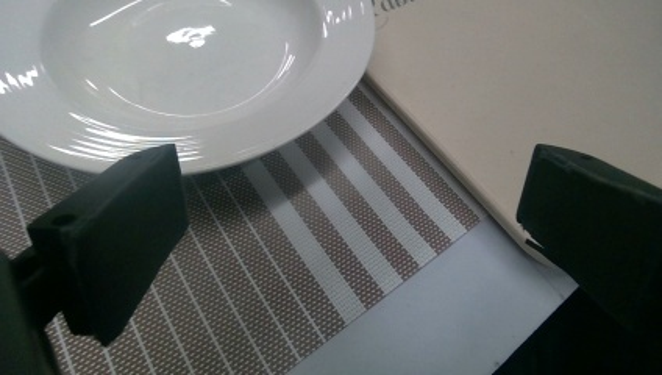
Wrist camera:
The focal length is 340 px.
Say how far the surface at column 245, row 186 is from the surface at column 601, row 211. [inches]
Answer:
5.8
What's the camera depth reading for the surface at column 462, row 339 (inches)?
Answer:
6.0
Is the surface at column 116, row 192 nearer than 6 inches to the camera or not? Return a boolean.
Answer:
True
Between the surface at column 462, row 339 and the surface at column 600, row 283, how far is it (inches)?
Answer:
3.8
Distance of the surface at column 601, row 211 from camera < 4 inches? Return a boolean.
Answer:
True
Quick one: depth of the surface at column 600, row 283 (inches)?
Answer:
2.8
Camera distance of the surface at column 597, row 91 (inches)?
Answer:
8.9
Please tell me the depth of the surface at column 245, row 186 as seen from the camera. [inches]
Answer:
7.0
